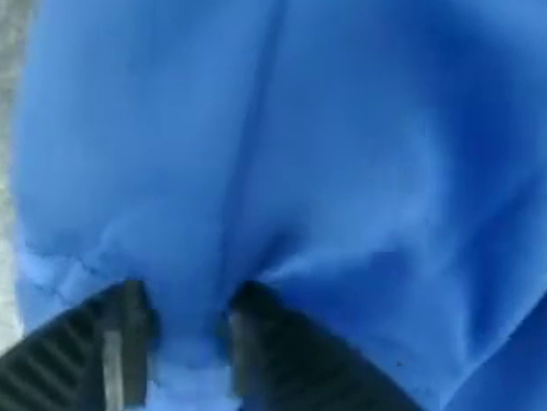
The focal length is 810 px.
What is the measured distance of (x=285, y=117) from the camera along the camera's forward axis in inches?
5.33

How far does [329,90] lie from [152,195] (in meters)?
0.035

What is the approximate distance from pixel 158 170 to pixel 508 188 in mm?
58

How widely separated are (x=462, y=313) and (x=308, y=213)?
1.28 inches

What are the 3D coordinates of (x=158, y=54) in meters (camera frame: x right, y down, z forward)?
(-0.019, -0.025, 0.131)

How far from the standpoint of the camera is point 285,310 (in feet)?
0.422

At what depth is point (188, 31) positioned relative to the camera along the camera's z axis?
130 millimetres

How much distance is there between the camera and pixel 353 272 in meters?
0.144

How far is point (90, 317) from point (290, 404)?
36mm

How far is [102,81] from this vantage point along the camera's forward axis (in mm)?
133

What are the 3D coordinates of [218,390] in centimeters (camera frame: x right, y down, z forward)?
(-1.0, 3.3, 14.7)

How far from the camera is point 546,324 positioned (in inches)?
6.02

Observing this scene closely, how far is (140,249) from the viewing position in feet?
0.463

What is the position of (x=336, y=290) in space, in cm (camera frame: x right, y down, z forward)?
(1.1, 1.5, 14.5)

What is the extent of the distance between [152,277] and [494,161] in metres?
0.061

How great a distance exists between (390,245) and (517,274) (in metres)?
0.022

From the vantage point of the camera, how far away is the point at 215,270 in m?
0.142

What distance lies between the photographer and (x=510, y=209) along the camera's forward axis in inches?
5.59
